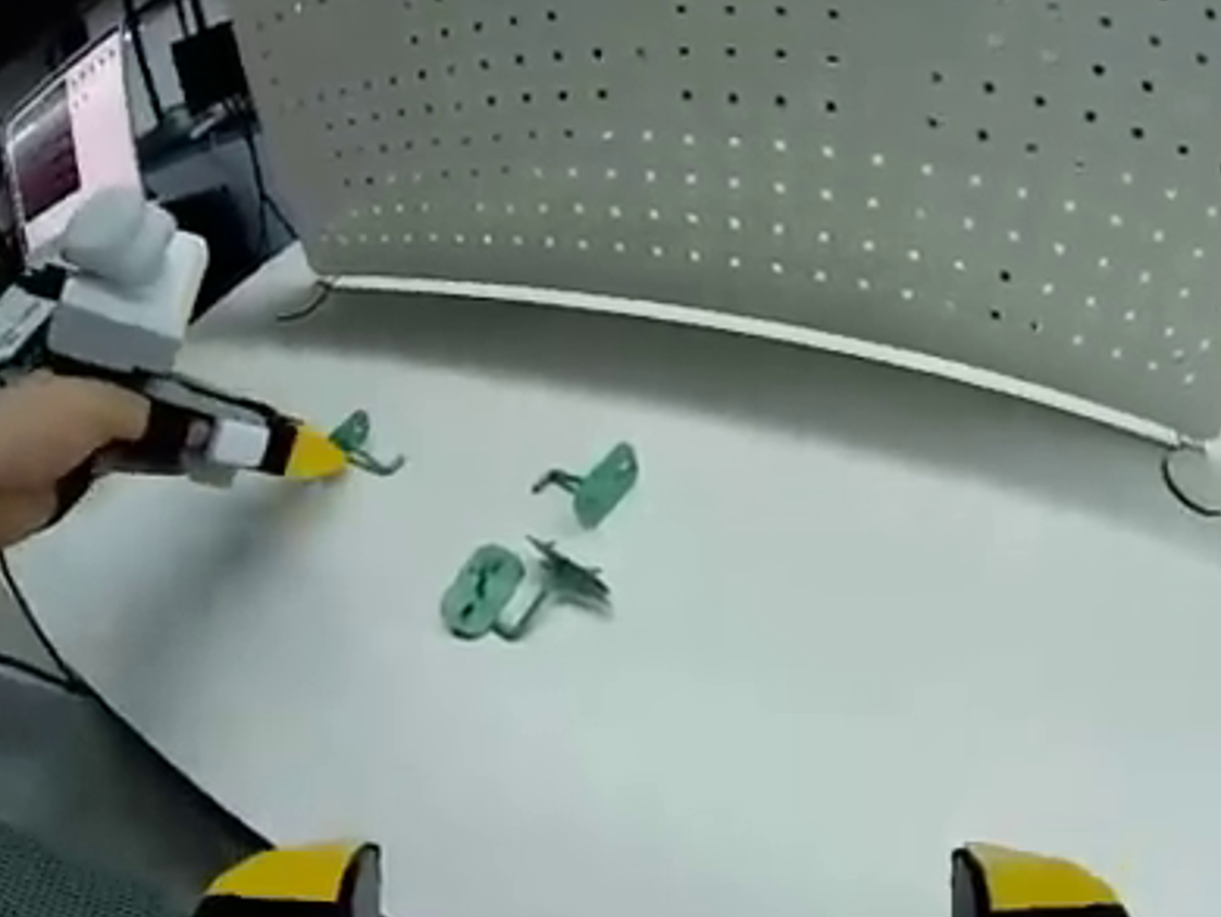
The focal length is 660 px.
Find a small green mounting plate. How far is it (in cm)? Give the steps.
Pixel: (486, 580)
Edge pixels: (454, 635), (506, 552)
Size in pixels = √((506 - 454)² + (635 - 552)²) = 98 px
True size ≈ 4.4 cm
Depth = focal length · true size / size in pixels = 660 · 4.4 / 98 = 29.6 cm
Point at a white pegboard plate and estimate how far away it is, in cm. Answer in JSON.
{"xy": [953, 70], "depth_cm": 23.0}
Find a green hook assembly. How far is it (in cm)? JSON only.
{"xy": [599, 492], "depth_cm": 30.3}
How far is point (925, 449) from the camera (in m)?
0.327
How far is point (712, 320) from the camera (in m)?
0.406
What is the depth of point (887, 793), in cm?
21.8
